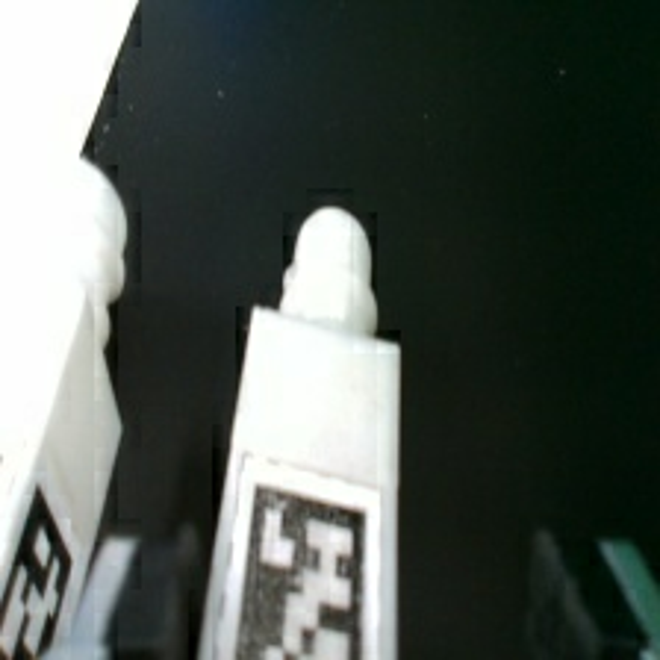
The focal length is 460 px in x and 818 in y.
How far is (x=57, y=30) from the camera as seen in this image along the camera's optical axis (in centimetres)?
16.4

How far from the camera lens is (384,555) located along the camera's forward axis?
0.078m

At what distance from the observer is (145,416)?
0.116 meters

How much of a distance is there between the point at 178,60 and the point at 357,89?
0.065m

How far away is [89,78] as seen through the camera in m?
0.157

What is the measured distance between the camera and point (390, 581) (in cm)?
7.7

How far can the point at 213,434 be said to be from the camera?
4.59 inches

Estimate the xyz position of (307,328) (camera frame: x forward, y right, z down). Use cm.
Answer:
(9.3, -0.5, 0.0)

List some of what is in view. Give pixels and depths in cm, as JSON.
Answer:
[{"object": "white leg", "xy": [319, 487], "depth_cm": 8.1}]

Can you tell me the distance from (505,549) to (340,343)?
55 mm

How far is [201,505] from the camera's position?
10.9 cm

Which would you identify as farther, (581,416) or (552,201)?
(552,201)

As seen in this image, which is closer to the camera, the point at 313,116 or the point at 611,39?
the point at 313,116

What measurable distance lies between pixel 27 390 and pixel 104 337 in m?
0.026

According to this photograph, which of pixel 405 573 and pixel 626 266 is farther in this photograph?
pixel 626 266

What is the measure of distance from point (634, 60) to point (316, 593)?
0.686 ft

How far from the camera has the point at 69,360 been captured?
0.279 ft

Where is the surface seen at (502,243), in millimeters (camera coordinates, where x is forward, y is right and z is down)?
(154, 55, -15)
